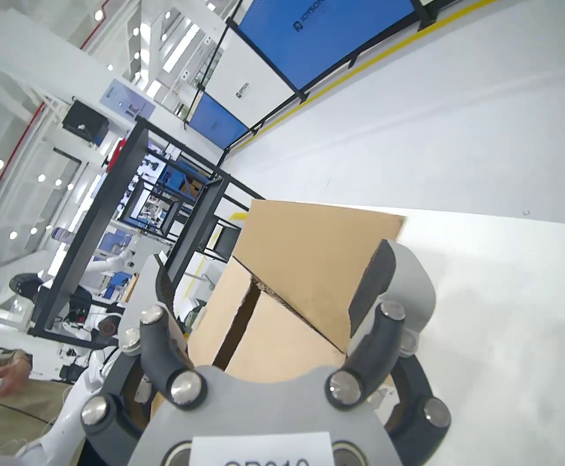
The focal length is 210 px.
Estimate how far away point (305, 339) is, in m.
0.203
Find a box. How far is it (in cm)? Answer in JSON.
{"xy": [275, 321], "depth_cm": 24.8}
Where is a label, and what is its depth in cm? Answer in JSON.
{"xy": [291, 449], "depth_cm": 4.7}
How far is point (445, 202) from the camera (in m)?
0.854
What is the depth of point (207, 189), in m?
1.044
